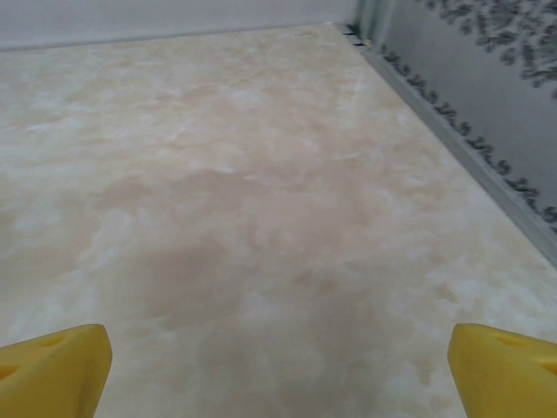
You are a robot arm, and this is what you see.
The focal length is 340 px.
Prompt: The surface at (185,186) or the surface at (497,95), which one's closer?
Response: the surface at (185,186)

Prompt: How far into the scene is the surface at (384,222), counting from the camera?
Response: 22.9 centimeters

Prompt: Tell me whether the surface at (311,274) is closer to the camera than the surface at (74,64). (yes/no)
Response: yes

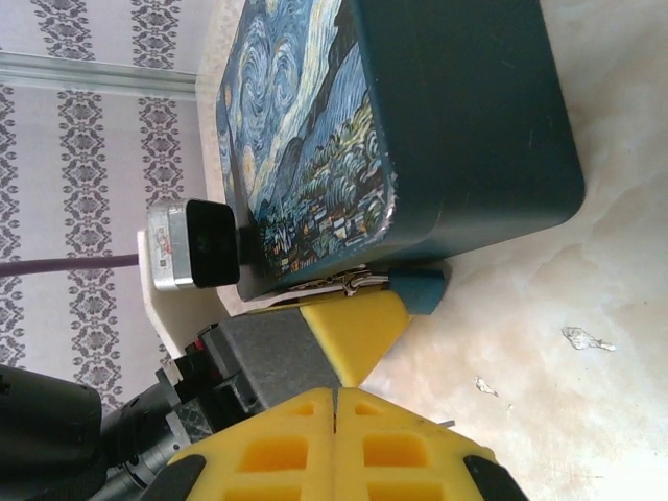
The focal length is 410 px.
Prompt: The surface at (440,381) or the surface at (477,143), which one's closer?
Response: the surface at (477,143)

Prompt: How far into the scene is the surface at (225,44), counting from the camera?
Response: 53.4 centimeters

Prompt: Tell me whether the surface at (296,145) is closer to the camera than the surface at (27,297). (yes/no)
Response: yes

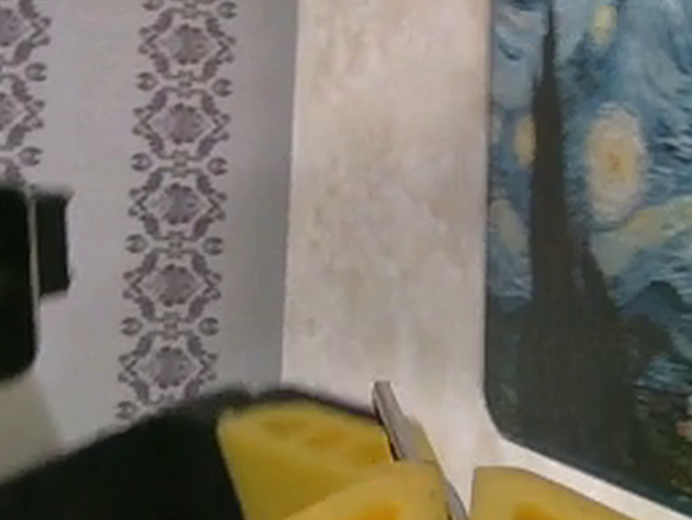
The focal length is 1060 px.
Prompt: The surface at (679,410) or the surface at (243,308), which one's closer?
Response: the surface at (679,410)

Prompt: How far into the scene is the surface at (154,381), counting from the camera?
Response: 80.4 centimeters

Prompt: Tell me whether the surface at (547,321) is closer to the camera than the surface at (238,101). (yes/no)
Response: yes

